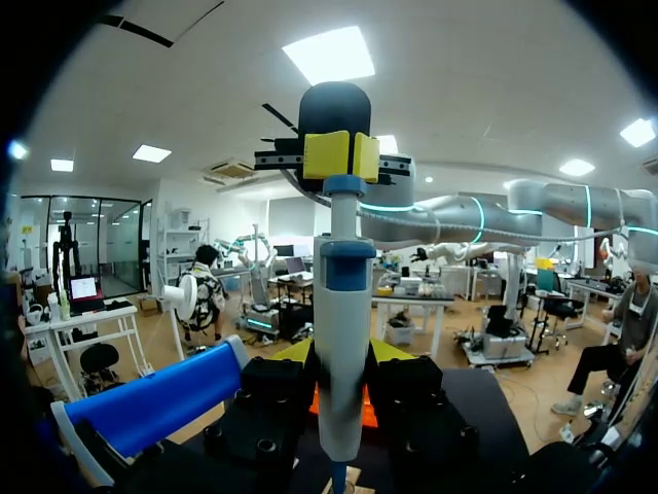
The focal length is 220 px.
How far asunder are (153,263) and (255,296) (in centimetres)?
267.7

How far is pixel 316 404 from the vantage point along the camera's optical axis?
1.383 feet

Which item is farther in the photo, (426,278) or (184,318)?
(426,278)

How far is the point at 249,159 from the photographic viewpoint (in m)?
3.208

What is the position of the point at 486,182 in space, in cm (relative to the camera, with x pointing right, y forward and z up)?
(304.3, 355.6, 155.2)

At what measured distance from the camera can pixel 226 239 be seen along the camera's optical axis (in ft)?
16.411

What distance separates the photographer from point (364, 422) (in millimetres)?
384

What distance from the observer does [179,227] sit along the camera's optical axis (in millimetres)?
3585

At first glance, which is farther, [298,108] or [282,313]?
[282,313]

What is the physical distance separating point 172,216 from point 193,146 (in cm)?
190.0

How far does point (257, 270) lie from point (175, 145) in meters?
2.297

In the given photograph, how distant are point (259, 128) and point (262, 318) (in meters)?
2.395

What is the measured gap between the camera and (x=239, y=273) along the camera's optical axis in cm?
302.3

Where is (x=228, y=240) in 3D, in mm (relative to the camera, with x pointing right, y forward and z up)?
(-2814, 5065, 451)

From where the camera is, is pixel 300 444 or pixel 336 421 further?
pixel 300 444

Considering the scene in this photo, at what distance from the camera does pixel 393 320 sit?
2.487m

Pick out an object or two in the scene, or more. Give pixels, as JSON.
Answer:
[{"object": "pipette", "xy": [342, 298]}]

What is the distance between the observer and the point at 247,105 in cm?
173.0
